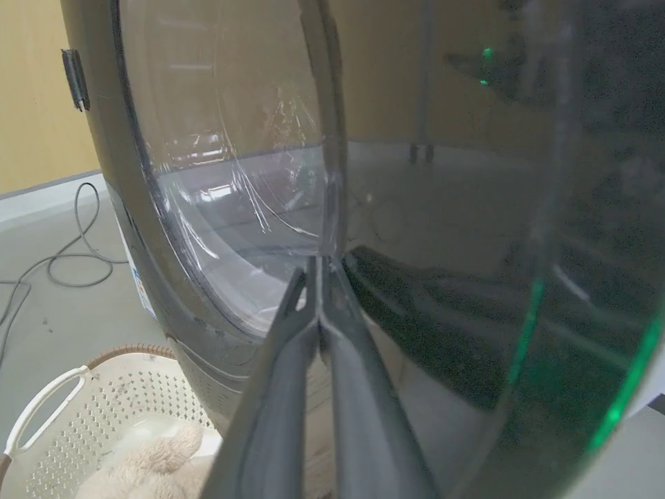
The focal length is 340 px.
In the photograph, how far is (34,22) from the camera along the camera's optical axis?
2.370 feet

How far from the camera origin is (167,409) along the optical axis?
0.517m

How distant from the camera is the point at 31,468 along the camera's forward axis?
34.9 centimetres

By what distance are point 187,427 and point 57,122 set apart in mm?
906

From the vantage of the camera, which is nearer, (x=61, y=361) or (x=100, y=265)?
(x=61, y=361)

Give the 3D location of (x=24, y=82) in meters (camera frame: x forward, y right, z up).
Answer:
(0.759, -0.756, 0.411)

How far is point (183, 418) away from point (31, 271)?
1.865 ft

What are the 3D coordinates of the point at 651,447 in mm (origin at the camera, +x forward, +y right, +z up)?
(621, 585, -363)

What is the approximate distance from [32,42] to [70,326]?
685 mm

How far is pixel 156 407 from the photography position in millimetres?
516

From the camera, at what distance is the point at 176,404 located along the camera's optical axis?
510mm

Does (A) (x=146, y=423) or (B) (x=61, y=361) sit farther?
(B) (x=61, y=361)

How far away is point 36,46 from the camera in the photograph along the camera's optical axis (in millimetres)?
745

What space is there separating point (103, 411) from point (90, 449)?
0.051 metres

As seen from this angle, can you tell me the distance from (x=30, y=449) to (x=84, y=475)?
114 millimetres

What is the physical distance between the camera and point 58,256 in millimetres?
793

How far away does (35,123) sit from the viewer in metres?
0.816

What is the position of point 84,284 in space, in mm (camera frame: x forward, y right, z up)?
(738, -570, -81)

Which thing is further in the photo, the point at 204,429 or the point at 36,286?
the point at 36,286

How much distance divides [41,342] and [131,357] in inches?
12.39

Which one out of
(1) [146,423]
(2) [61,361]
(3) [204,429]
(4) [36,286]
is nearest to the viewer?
(3) [204,429]

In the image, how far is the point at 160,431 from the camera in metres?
0.511

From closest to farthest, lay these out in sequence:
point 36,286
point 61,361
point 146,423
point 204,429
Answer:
point 204,429, point 146,423, point 61,361, point 36,286
